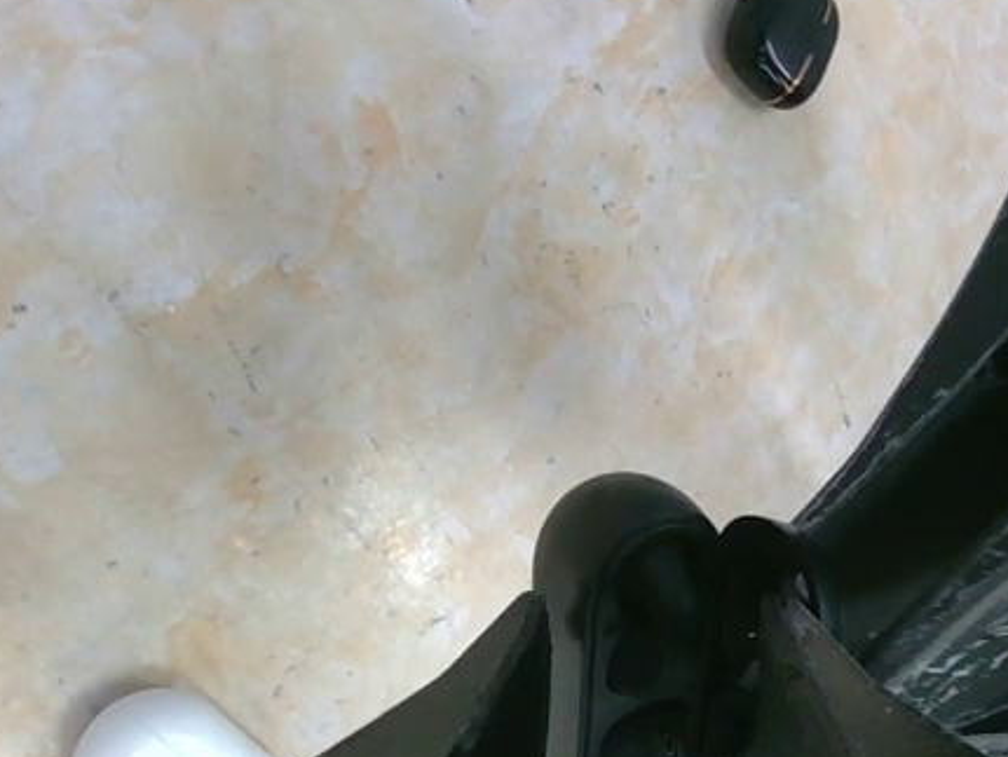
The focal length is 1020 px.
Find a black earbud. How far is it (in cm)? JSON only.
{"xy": [781, 31], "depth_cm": 38.6}
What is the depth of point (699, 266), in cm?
39.5
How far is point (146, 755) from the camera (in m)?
0.259
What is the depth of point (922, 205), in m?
0.483
